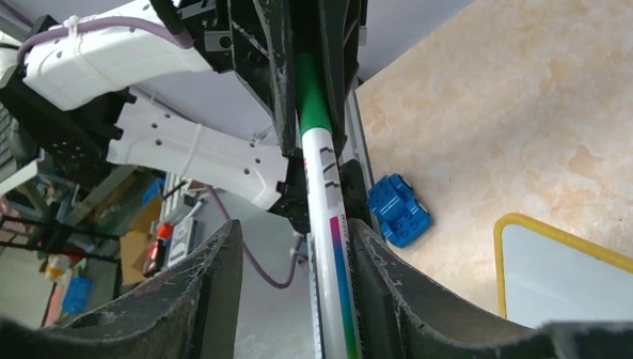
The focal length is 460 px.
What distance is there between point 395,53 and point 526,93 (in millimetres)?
310

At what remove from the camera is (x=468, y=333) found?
0.211 feet

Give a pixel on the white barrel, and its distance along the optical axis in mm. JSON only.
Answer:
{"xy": [331, 225], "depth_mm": 124}

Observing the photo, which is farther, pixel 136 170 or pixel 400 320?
pixel 136 170

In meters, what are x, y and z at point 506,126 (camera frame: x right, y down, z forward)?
(0.223, -0.062, 0.543)

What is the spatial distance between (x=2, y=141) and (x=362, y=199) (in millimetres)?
651

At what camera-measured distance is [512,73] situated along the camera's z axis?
567mm

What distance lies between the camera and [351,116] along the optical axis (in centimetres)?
75.7

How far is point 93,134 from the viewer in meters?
0.458

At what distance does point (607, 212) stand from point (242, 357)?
51.4 centimetres

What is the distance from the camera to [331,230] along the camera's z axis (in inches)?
4.85

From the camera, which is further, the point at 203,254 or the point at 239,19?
the point at 239,19

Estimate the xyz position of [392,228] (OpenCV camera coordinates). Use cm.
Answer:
(9.2, 5.9, 57.0)

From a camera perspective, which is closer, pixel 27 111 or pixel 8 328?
pixel 8 328

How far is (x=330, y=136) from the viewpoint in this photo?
0.485 ft

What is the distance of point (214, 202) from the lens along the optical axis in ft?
3.131

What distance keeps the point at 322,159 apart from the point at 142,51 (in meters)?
0.273

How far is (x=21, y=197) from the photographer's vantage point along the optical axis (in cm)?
332.6
